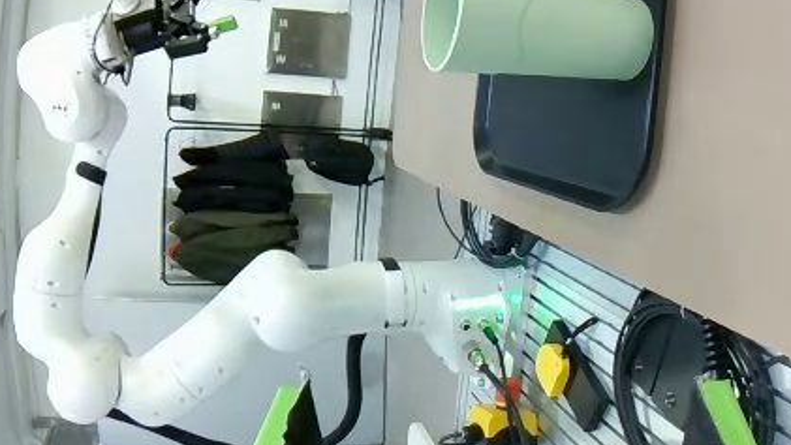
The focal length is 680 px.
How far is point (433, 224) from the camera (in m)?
3.63
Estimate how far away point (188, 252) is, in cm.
392.9
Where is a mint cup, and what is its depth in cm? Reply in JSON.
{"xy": [496, 15], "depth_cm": 43.4}
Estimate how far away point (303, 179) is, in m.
4.36
